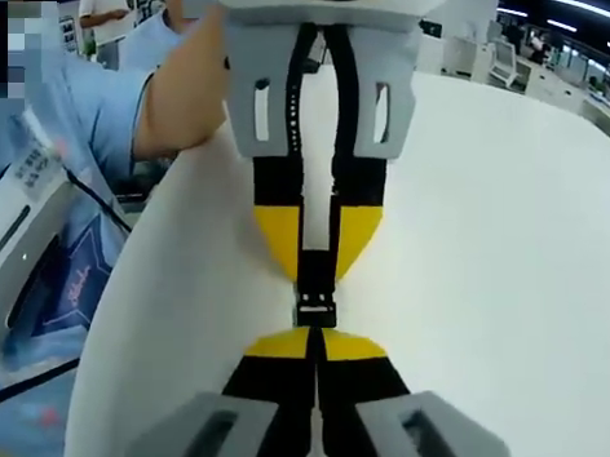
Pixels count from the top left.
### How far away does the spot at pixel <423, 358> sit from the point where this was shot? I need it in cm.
12 cm

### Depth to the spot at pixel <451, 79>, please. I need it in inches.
21 in

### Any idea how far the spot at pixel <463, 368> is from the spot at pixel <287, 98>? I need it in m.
0.16 m

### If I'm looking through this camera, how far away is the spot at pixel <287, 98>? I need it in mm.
108 mm

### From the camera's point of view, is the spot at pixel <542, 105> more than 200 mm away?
Yes

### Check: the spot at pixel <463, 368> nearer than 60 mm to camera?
No

